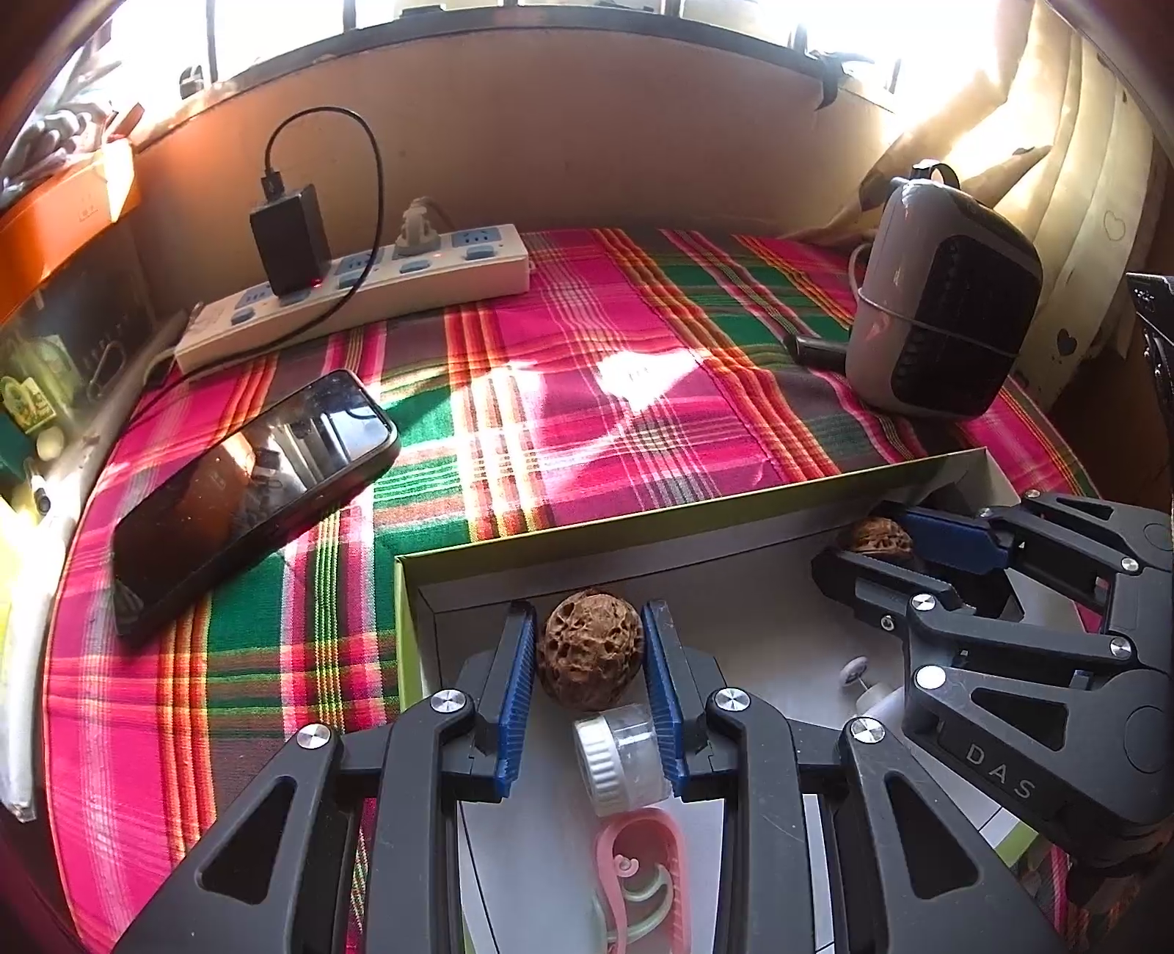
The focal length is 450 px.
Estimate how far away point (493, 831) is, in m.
0.096
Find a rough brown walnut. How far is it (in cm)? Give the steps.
Location: (593, 637)
Endpoints: (543, 630), (636, 672)
Span in the image = √((636 - 543)² + (672 - 630)²) = 102 px
Real span ≈ 2.5 cm
Distance = focal length × real span / span in the image = 450 × 2.5 / 102 = 11.0 cm
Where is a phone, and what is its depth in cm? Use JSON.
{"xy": [254, 492], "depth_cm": 14.8}
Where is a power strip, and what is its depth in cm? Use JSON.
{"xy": [475, 263], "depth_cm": 23.9}
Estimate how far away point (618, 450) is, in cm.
18.1
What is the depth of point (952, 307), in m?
0.148
